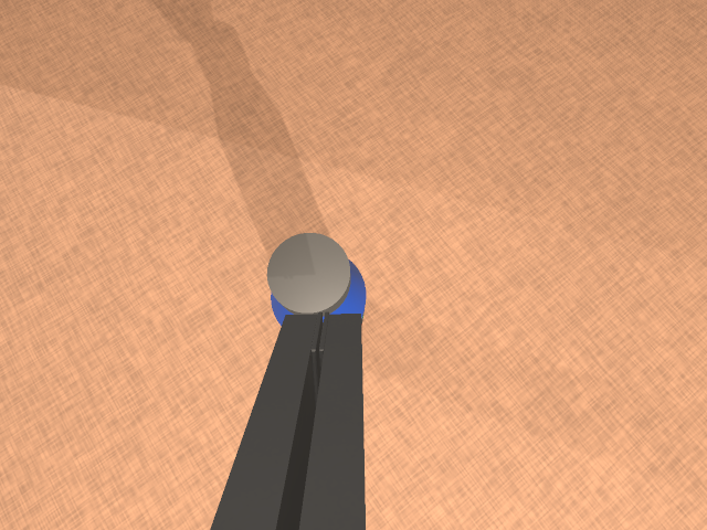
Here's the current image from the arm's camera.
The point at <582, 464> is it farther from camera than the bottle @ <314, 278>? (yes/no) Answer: Yes.
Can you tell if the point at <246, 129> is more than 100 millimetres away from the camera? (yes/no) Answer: Yes.
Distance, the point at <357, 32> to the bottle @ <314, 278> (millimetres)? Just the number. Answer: 283
